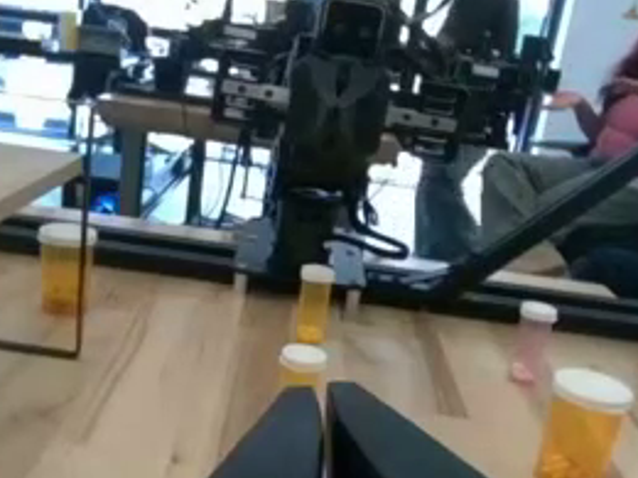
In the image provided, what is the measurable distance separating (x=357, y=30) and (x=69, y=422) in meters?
0.340

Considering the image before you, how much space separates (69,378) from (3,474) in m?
0.122

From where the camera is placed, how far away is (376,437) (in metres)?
0.086

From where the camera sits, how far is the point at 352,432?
0.286ft

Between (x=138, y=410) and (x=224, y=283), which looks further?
(x=224, y=283)

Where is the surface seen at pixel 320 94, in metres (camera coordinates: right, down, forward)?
(-0.001, -0.101, 0.565)

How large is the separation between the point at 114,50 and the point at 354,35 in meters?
3.388

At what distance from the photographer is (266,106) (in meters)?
0.592

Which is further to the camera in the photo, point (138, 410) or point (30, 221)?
point (30, 221)

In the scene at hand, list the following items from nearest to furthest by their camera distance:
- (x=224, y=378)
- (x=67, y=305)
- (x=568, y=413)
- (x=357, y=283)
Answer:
(x=568, y=413) → (x=224, y=378) → (x=67, y=305) → (x=357, y=283)

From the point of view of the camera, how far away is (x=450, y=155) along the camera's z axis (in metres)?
0.609

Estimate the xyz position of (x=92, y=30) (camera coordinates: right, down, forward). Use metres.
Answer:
(-1.094, -0.997, 3.775)

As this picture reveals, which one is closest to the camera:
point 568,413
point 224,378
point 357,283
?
point 568,413

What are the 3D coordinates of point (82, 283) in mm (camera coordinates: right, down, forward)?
(-183, 34, 596)

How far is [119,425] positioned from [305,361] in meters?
0.124

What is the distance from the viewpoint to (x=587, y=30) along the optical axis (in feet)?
13.670

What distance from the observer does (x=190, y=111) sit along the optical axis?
6.692 feet

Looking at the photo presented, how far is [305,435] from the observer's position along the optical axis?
8.6 cm

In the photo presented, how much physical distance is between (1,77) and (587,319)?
381.7cm

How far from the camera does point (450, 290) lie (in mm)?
781

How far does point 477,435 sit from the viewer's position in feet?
1.790

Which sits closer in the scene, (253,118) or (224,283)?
(253,118)

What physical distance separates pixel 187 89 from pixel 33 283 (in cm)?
162.9
